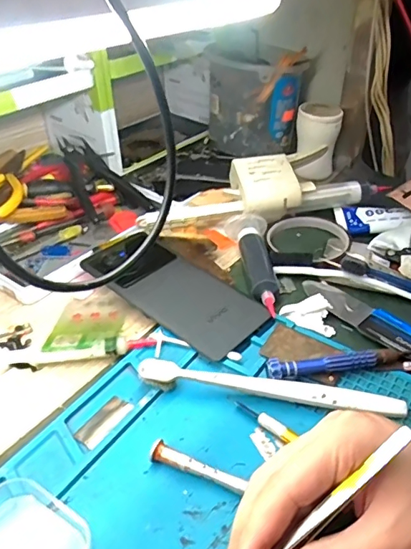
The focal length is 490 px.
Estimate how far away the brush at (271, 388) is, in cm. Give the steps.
Edges: (136, 369), (406, 412)
Real size parallel to the image plane ≈ 18.9 cm
Size in pixels = √((406 - 136)² + (412 - 369)²) = 273 px
Depth = focal length × real size / size in pixels = 490 × 18.9 / 273 = 33.9 cm
